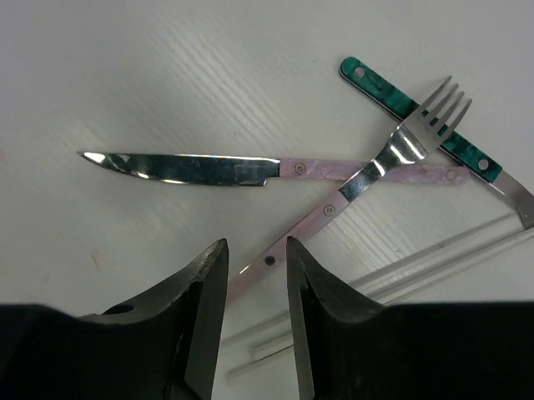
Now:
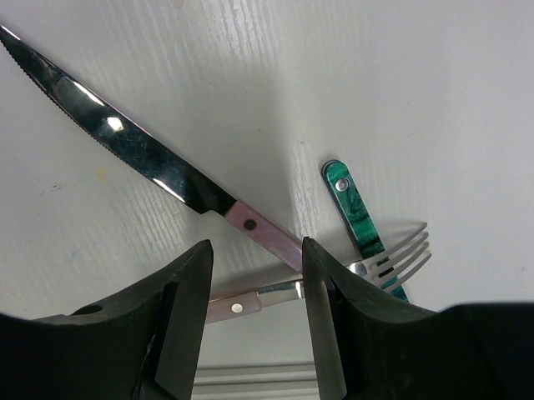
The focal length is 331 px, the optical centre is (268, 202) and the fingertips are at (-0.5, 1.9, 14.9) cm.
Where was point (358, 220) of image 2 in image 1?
[388, 94]
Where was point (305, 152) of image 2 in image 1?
[320, 68]
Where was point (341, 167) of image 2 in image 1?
[352, 60]
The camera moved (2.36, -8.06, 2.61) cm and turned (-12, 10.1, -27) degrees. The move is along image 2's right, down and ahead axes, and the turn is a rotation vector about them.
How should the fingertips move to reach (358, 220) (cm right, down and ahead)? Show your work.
Match in image 1: (388, 94)
Lens distortion: small
Without the rotation = (388, 94) rotated by (12, -10.1, 27) degrees = (385, 79)
Disparity in y = 79 - 220 = -141 px
Pixels from centre = 79 - 202 = -123 px
Depth = (focal length × move down - pixels from centre × move ahead) / disparity = (331 × (-8.06) - (-123) × 2.61) / (-141) = (-2667.86 - (-321.03)) / (-141) = -2346.83 / (-141) = 16.6 cm
Right of the camera = (x - centre x) × depth / focal length = (358 - 268) × 16.6 / 331 = 4.5 cm
Down from the camera = (y - centre y) × depth / focal length = (220 - 202) × 16.6 / 331 = 0.9 cm
Offset = (right, down, depth) - fingertips = (4.5, 0.9, 16.6) - (-0.5, 1.9, 14.9) = (5.0, -1.0, 1.7) cm
Between the fingers? no
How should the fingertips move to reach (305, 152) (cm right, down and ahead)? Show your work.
Match in image 1: (320, 68)
Lens distortion: small
Without the rotation = (320, 68) rotated by (12, -10.1, 27) degrees = (341, 16)
Disparity in y = 16 - 152 = -136 px
Pixels from centre = 16 - 202 = -186 px
Depth = (focal length × move down - pixels from centre × move ahead) / disparity = (331 × (-8.06) - (-186) × 2.61) / (-136) = (-2667.86 - (-485.46)) / (-136) = -2182.4 / (-136) = 16.0 cm
Right of the camera = (x - centre x) × depth / focal length = (305 - 268) × 16.0 / 331 = 1.8 cm
Down from the camera = (y - centre y) × depth / focal length = (152 - 202) × 16.0 / 331 = -2.4 cm
Offset = (right, down, depth) - fingertips = (1.8, -2.4, 16.0) - (-0.5, 1.9, 14.9) = (2.3, -4.3, 1.1) cm
Between the fingers? no
